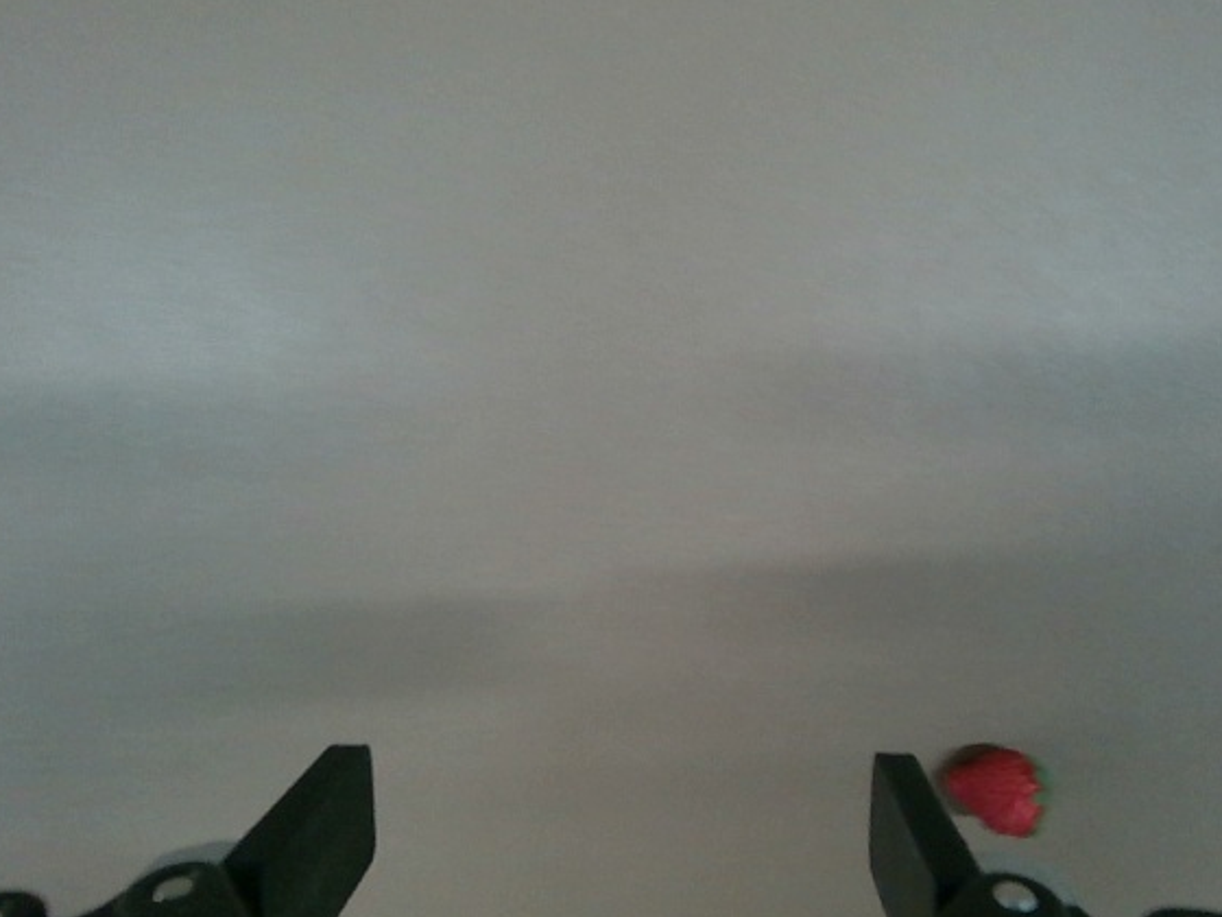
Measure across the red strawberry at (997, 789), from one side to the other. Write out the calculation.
Physical size ≈ 2.9 cm
Opposite edges: (977, 816), (1025, 756)
Apparent size = √((1025 − 977)² + (816 − 756)²) = 77 px
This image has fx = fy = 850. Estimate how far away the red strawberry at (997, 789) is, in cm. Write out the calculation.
Distance from the camera = focal length × physical size / apparent size = 850 × 2.9 / 77 = 32.0 cm
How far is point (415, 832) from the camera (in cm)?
32.5
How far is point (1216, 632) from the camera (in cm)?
32.8
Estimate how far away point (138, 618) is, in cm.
30.9
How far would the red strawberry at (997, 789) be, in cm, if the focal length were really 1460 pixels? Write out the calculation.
Distance from the camera = focal length × physical size / apparent size = 1460 × 2.9 / 77 = 55.0 cm
